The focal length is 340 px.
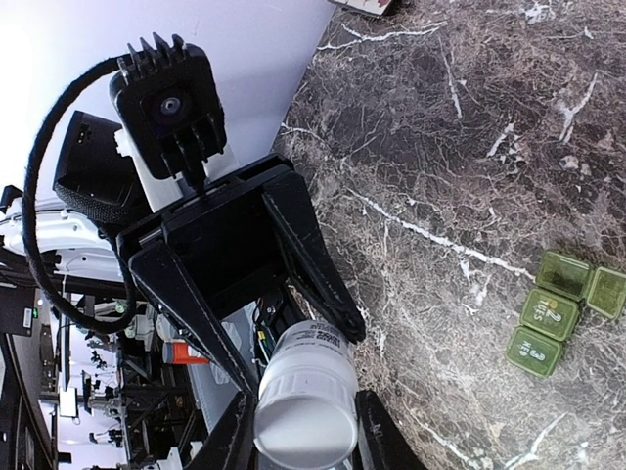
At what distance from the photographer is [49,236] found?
279 millimetres

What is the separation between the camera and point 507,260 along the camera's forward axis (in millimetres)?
242

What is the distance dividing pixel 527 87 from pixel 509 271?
0.17 metres

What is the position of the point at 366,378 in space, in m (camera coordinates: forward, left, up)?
(0.350, -0.070, -0.160)

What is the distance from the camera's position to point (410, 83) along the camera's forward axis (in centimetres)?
35.7

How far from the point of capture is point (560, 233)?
20.5 centimetres

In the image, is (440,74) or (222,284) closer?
(222,284)

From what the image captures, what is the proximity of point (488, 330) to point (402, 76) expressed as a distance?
303 millimetres

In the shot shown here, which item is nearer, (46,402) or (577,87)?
(577,87)

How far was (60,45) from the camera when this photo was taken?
1.345ft

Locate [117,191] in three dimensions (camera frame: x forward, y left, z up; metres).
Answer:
(0.192, 0.120, 0.029)

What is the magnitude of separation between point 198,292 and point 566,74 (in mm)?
318

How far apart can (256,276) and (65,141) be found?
0.14 meters

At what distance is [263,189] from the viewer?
156 mm

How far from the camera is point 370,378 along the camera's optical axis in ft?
1.13

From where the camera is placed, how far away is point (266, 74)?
0.59 meters

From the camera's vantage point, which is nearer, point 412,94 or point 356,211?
point 412,94

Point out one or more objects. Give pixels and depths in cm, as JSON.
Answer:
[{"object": "white bottle", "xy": [304, 411], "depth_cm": 7.8}]
